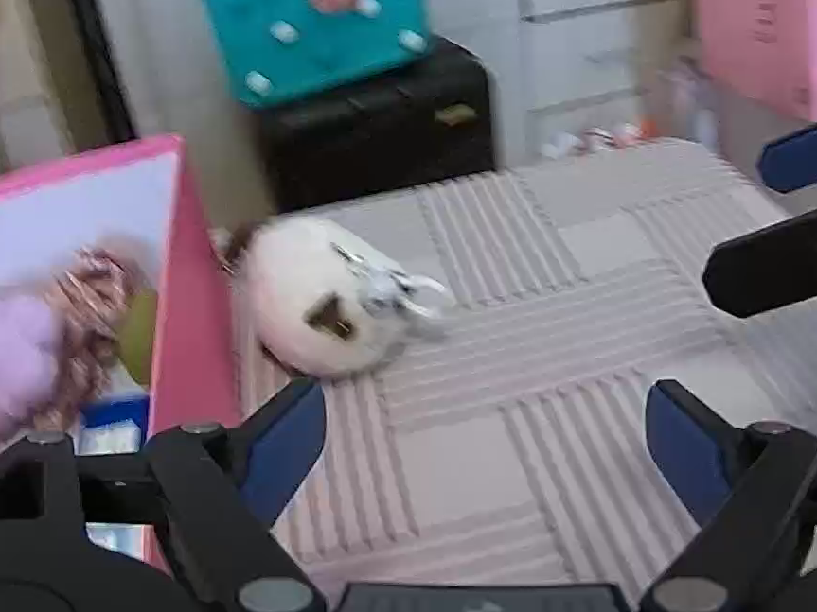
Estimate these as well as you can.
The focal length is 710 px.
Suppose the length of the round white plush toy minus the length of the teal bag at (319, 5) came out below zero. Must something have gone wrong?
[a] yes
[b] no
b

Which would leave more of the scene visible when the robot holds it up to its camera, the round white plush toy or the teal bag at (319, 5)?
[a] the round white plush toy
[b] the teal bag
a

